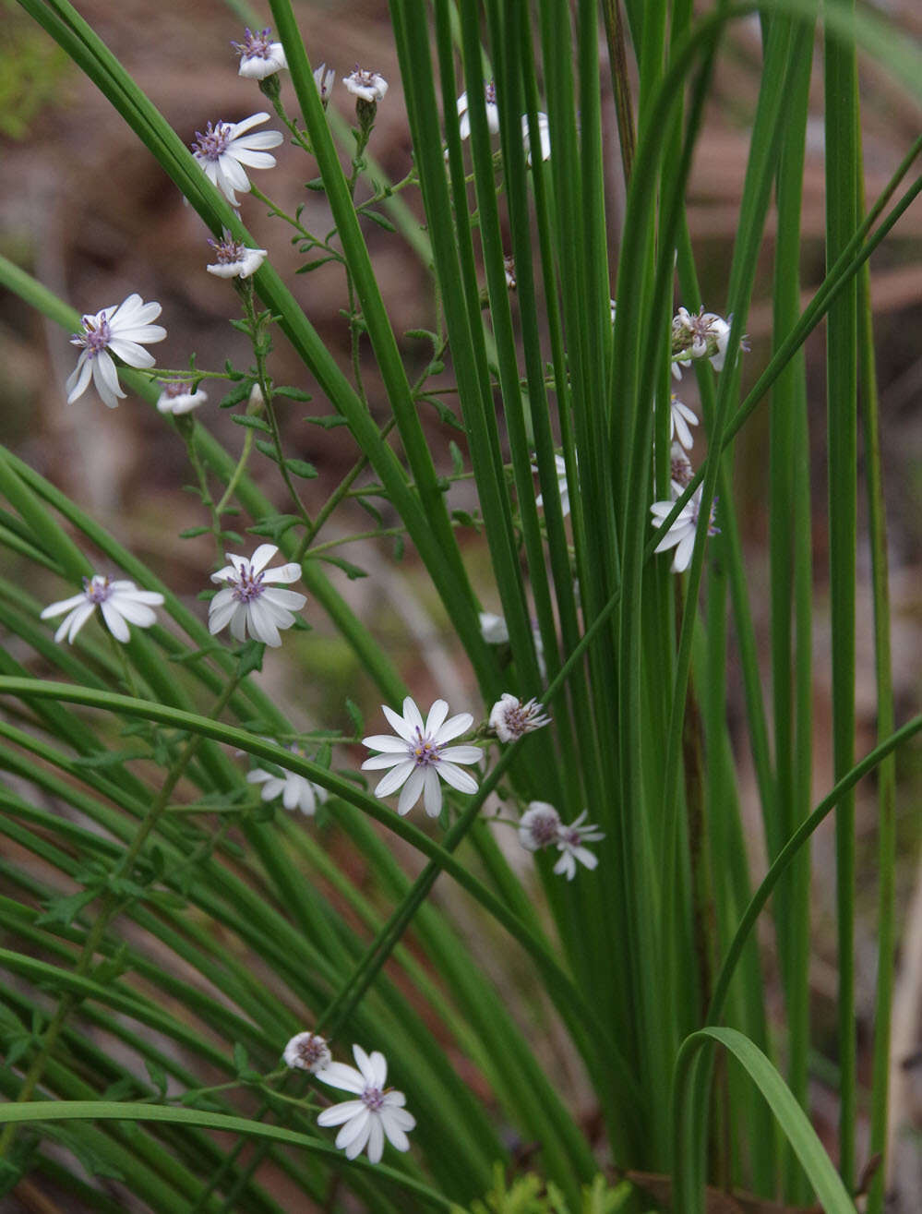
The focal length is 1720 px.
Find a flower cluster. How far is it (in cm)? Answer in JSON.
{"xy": [366, 1091], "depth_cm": 31.8}
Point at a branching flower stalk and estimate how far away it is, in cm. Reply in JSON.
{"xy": [266, 382], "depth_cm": 28.7}
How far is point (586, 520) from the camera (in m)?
0.31
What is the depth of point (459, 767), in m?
0.30
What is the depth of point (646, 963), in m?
0.33
